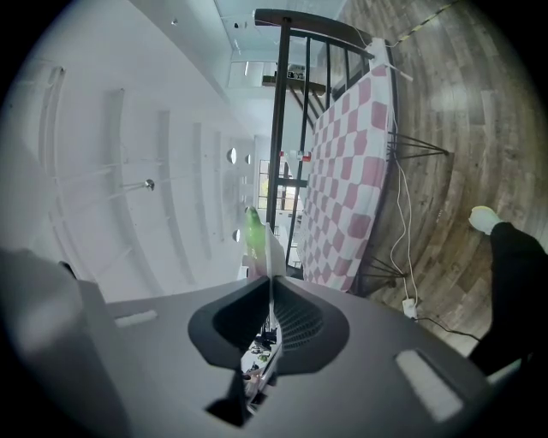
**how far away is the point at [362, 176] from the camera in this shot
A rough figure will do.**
About 0.35m

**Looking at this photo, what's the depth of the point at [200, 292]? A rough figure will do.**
About 0.07m

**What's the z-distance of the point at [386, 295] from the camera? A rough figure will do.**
About 0.83m

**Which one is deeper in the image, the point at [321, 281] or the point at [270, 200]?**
The point at [270, 200]

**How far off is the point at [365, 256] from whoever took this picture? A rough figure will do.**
About 1.20m

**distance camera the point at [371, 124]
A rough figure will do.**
About 0.29m

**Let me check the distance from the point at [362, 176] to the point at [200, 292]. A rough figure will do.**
About 0.46m

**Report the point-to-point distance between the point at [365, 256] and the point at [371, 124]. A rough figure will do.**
About 1.33m

